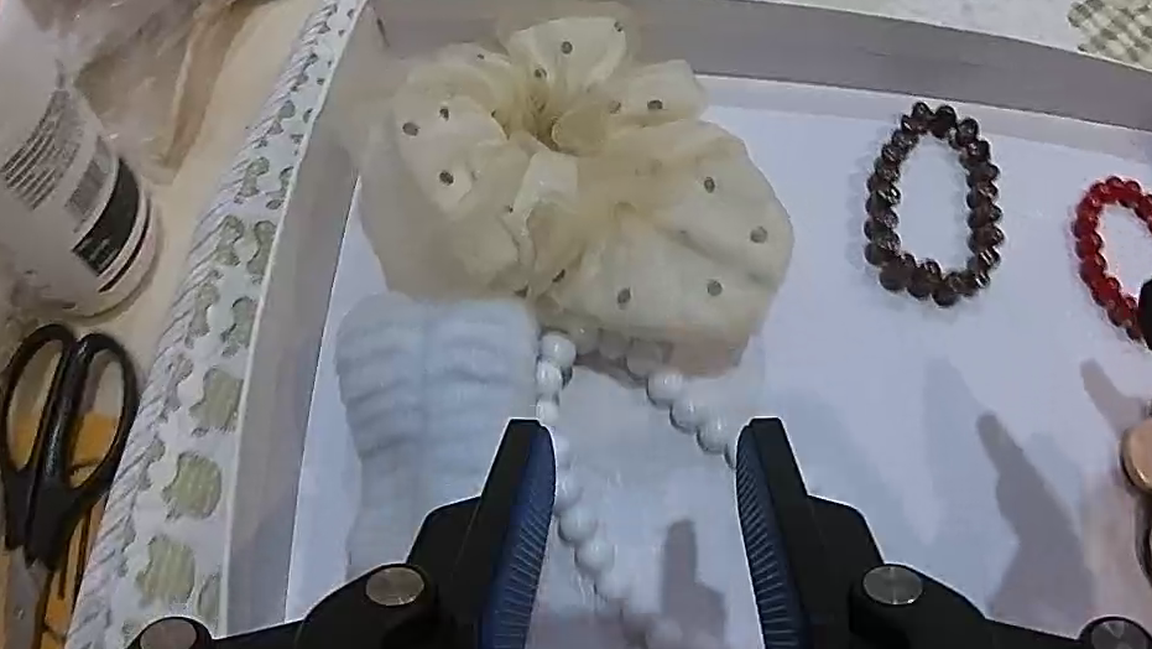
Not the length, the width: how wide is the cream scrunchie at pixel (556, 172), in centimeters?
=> 10.8 cm
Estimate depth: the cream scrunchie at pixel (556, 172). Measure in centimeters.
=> 19.0 cm
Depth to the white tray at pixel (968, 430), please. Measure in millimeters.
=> 207 mm
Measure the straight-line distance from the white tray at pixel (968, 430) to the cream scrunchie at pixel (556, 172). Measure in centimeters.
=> 14.0 cm
